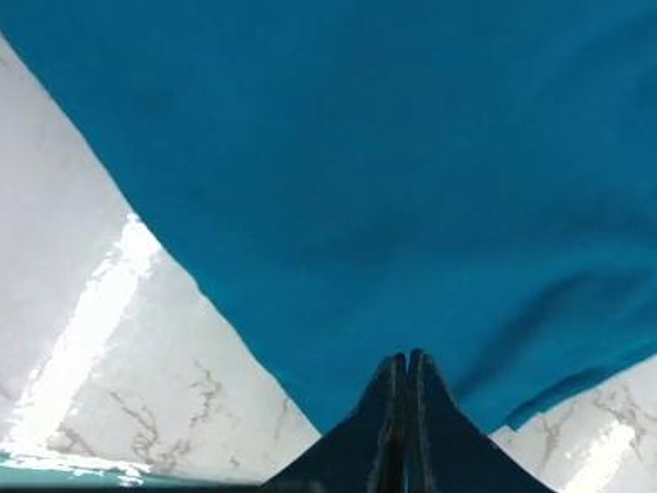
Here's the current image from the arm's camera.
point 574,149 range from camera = 7.9 in.
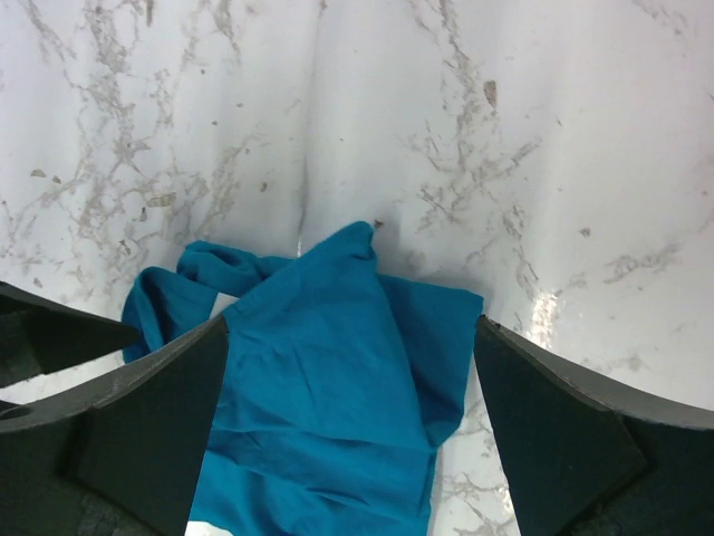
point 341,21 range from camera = 10.7 in.
